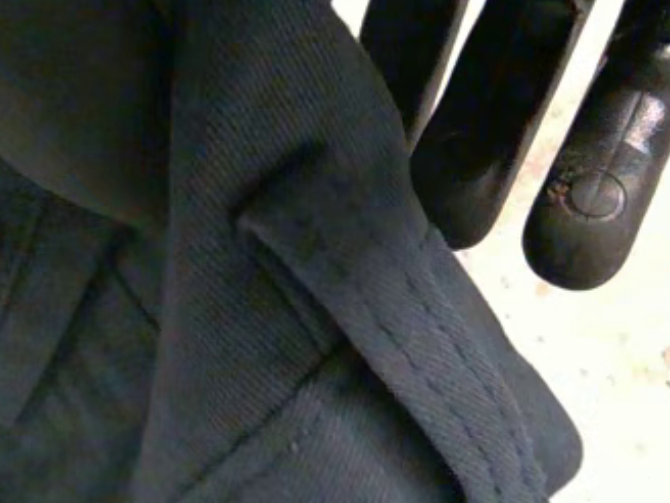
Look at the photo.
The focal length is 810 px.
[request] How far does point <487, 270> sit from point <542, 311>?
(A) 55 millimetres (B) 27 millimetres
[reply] A
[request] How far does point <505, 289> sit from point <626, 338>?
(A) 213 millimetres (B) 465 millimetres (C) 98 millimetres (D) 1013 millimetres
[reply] C
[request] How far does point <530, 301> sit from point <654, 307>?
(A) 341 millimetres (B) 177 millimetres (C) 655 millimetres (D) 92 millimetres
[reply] D
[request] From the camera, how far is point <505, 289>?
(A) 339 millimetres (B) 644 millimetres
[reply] B
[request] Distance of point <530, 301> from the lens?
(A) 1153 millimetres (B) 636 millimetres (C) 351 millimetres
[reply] B
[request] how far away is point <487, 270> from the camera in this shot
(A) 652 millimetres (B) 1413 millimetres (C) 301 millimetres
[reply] A
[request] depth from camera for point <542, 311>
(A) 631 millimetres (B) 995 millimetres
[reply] A
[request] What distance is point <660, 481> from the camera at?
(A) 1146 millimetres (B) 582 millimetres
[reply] B
